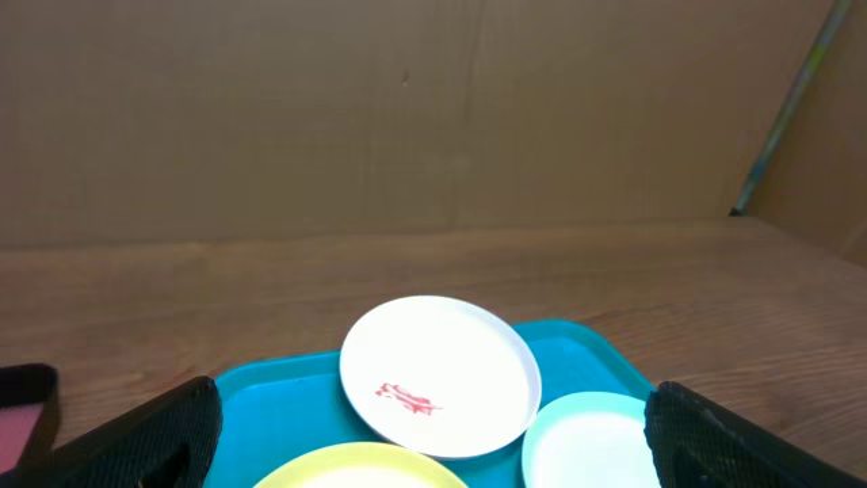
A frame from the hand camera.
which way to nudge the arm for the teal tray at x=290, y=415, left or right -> left
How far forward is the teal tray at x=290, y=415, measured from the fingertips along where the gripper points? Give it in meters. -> 0.198 meters
